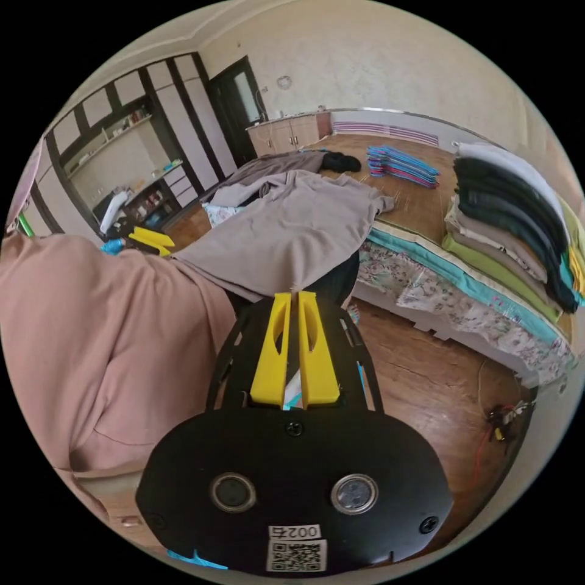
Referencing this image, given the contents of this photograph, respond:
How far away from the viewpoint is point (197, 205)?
8.886 feet

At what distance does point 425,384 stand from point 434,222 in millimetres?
788

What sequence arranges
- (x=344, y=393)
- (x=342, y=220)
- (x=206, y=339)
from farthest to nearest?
1. (x=342, y=220)
2. (x=206, y=339)
3. (x=344, y=393)

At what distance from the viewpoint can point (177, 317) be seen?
7.76 inches

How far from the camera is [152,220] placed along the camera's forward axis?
2.355 metres

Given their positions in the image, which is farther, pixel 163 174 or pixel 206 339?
pixel 163 174

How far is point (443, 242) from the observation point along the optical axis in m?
0.389

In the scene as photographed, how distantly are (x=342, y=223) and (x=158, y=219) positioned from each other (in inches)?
142.22

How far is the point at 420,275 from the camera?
1.575 ft

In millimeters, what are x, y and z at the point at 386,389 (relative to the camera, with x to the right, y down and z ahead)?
(464, 490, 711)

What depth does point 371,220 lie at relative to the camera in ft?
1.458

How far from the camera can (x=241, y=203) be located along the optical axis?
0.780 metres

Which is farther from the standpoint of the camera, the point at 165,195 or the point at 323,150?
the point at 165,195

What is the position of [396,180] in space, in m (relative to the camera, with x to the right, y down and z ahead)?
(0.516, -0.575, 0.660)

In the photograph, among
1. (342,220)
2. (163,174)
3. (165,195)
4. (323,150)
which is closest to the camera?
(342,220)

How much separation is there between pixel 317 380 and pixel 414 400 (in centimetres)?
97.9

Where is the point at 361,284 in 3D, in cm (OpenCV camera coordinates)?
(31.6, -4.3, 77.8)

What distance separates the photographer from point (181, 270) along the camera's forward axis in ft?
0.871

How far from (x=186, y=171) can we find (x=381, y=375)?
3994 mm

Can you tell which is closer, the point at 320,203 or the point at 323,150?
the point at 320,203

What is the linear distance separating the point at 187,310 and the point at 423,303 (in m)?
0.751

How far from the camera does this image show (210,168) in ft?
8.696

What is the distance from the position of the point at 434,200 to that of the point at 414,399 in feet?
3.157
